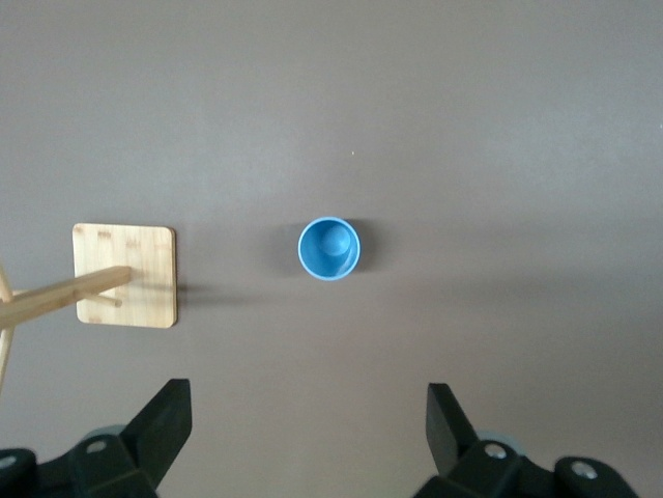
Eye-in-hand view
What's the distance from my viewpoint to the cup, in cm? Use a full sentence. Answer: The range from the camera to the cup is 60.8 cm.
how much do we shift the wrist sideways to center the fingers on the cup
[cm] Use a full sentence. Answer: Centering the tool tip on the cup calls for a sideways translation of 0.2 cm to the right.
Before grasping, in my camera's picture, do I need to go up or down to point straight at the cup? Use a full sentence. Answer: In the gripper's camera frame, the direction toward the cup is up.
